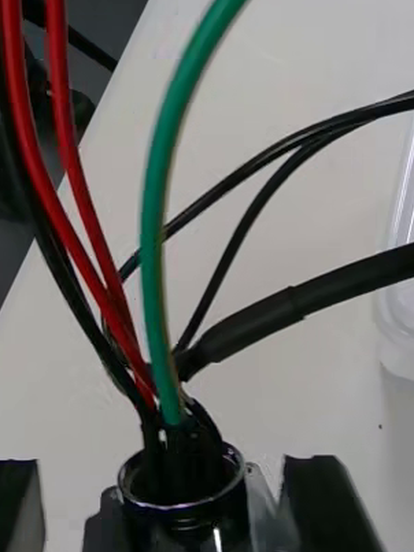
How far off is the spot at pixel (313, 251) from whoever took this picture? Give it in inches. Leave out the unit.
13.6
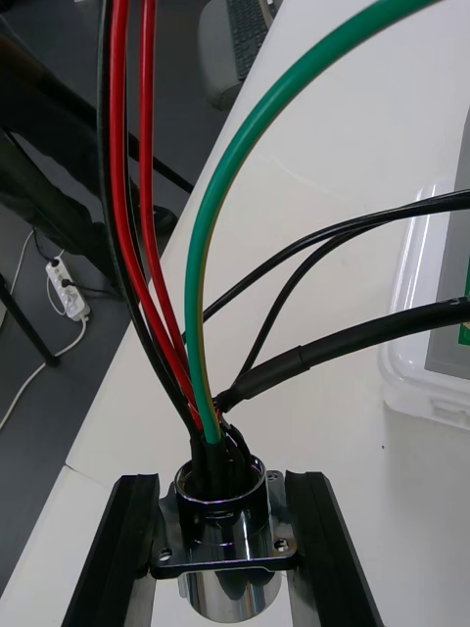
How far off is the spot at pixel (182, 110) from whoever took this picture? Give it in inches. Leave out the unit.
65.4
